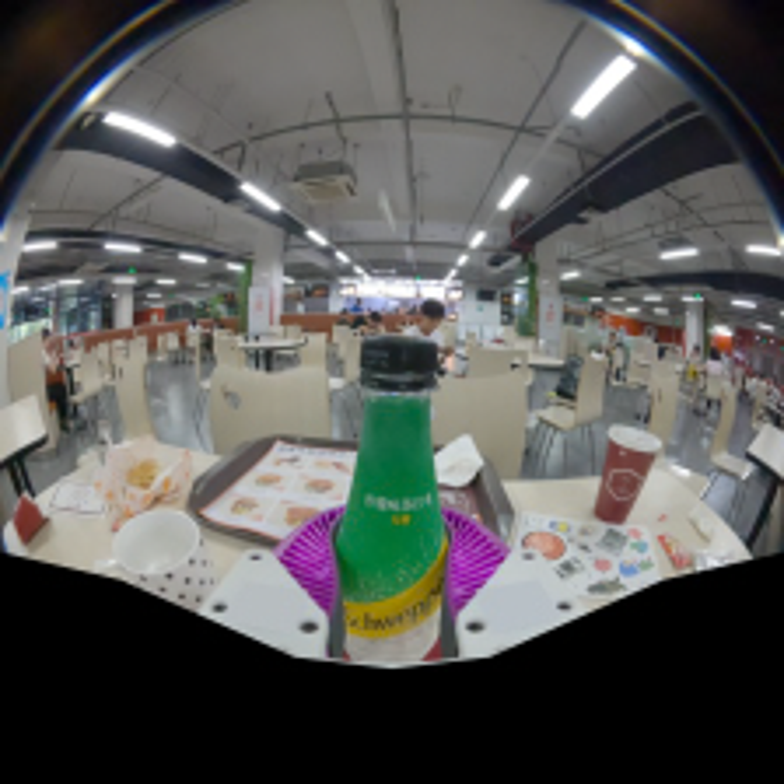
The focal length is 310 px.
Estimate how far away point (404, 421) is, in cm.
9.3
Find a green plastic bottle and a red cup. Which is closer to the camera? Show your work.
Green plastic bottle: at (390, 544), depth ≈ 9.2 cm
Red cup: at (631, 453), depth ≈ 28.8 cm
Comparison: 9.2 < 28.8
Closer to the camera: green plastic bottle
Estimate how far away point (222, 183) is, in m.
2.808
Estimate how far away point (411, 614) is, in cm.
9.5
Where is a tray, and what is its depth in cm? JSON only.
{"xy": [484, 498], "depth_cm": 37.5}
